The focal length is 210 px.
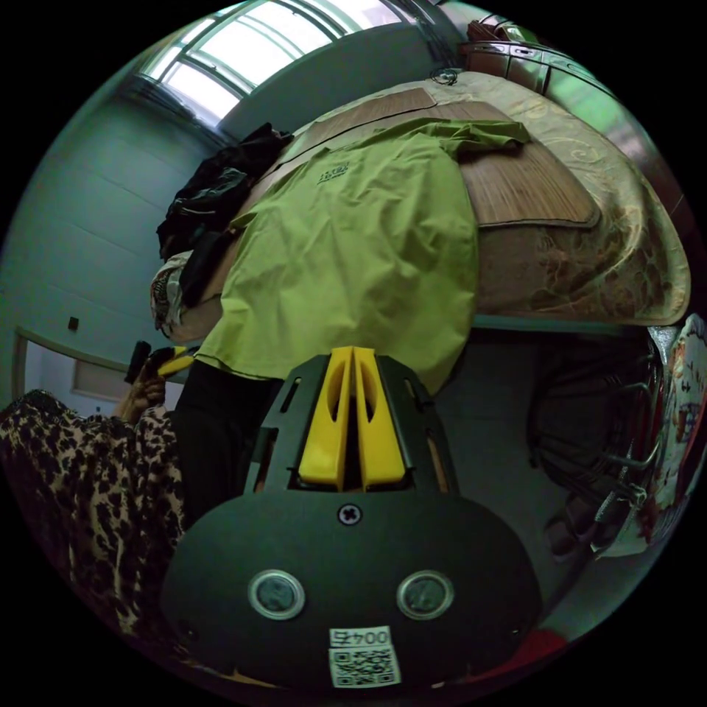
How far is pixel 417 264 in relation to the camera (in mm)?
239

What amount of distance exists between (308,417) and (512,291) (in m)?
0.31

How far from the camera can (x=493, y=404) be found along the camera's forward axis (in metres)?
0.59

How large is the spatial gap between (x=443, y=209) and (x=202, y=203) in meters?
1.18

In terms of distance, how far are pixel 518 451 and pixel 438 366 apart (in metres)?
0.60

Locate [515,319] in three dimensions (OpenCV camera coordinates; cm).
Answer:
(23.5, -5.9, 24.5)

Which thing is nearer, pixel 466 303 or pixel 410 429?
pixel 410 429

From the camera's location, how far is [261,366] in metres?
0.30

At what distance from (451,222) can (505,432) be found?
2.117 ft

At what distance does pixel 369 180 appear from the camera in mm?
315

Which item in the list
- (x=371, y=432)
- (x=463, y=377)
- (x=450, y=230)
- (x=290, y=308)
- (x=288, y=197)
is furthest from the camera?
(x=463, y=377)

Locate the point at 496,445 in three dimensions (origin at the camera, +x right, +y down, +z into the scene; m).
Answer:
(0.462, 0.282, 0.551)

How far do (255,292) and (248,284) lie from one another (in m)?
0.05

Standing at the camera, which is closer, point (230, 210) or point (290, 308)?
point (290, 308)

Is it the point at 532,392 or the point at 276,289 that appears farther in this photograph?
the point at 532,392

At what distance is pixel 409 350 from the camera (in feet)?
0.75

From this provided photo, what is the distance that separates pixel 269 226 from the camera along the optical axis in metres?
0.47

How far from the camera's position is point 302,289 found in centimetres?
31.3

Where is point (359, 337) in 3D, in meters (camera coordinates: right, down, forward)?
(0.004, -0.026, 0.231)

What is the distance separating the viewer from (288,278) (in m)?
0.34

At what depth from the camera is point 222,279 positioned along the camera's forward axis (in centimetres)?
54.2

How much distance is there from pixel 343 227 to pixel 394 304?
18.6cm

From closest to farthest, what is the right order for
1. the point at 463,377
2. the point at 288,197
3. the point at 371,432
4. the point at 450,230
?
the point at 371,432
the point at 450,230
the point at 288,197
the point at 463,377
